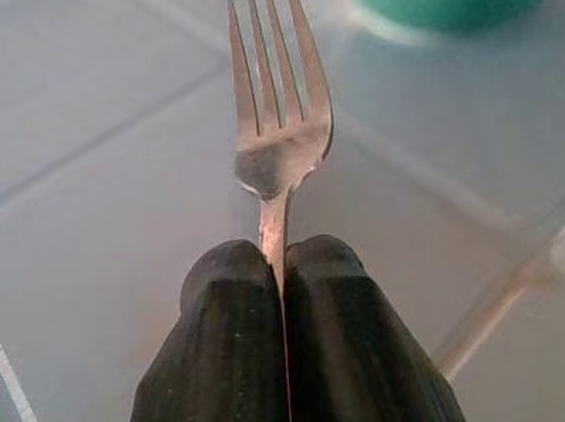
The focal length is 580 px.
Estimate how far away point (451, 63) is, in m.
0.176
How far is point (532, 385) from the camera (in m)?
0.102
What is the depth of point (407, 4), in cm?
16.6
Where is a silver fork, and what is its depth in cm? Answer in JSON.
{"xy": [282, 141], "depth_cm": 13.6}
